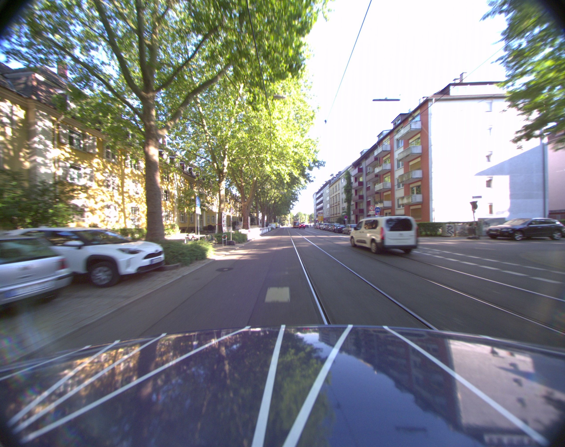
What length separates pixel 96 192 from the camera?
17.9 metres

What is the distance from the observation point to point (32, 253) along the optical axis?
3.78 metres

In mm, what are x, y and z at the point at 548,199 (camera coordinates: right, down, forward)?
(35151, -3464, 26353)

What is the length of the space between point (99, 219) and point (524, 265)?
92.5ft

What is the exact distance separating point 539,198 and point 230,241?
3239 cm

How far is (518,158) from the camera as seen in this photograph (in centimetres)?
2118

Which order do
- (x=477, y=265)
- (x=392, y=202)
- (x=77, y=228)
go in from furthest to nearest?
(x=392, y=202) > (x=77, y=228) > (x=477, y=265)

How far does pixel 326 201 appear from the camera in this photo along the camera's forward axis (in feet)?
251

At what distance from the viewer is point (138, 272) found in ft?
17.4

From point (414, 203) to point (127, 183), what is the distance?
3183 centimetres

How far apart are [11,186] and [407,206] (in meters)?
34.2

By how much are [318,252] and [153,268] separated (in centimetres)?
792

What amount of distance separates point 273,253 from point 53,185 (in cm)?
1494

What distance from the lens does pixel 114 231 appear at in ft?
59.7

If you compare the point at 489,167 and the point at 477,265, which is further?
the point at 489,167

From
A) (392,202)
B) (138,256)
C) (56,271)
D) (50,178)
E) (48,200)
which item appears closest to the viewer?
(56,271)

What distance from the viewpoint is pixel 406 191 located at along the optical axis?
83.6ft

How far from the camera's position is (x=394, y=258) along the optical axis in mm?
8912

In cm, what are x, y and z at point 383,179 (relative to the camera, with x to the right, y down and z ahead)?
(1586, -723, 3145)

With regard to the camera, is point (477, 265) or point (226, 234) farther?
point (226, 234)

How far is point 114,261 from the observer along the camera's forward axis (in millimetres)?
5016

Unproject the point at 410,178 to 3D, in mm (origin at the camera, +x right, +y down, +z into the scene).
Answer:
(14541, -5413, 22768)

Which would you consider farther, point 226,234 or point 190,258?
point 226,234
